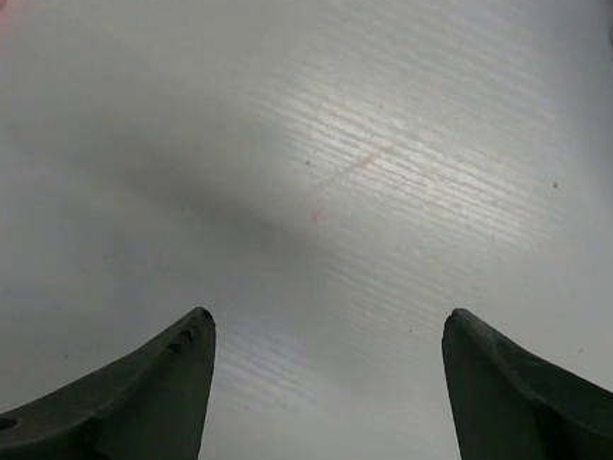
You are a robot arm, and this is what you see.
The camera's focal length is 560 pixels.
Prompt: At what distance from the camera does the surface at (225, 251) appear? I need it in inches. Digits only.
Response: 10

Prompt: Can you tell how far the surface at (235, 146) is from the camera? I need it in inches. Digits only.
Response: 10

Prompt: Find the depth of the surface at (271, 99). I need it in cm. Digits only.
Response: 24

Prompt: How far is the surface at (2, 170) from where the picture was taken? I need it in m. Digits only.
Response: 0.24

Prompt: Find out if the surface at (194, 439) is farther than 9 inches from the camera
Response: No

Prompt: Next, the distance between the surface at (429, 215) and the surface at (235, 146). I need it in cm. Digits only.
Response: 9

